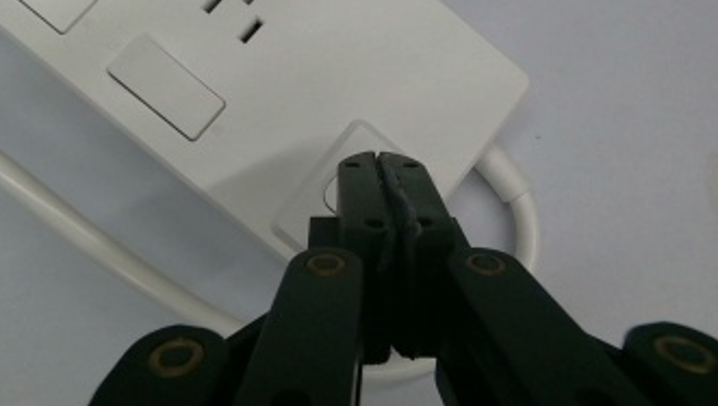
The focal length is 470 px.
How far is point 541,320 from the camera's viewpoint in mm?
65

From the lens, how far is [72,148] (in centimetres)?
14.1

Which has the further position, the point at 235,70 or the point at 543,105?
the point at 543,105

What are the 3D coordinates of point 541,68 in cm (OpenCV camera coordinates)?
(6.2, -4.6, 16.2)

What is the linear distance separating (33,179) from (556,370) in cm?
11.9

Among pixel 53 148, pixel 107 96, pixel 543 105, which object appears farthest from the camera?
pixel 543 105

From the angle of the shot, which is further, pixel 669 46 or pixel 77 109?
pixel 669 46

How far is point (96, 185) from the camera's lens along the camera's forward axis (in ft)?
0.46

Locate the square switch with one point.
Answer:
(335, 189)

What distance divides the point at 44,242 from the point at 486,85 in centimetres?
13.8

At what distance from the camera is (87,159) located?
0.14 metres

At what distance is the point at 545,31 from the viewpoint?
6.41 inches

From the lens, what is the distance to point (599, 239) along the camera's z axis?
16.1cm

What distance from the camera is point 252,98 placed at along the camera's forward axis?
0.408ft

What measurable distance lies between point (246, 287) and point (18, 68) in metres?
0.10

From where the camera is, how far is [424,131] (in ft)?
0.42

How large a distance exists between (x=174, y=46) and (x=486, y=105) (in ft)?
0.28

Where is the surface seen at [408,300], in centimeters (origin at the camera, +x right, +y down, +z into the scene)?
(0.9, 1.7, 8.3)
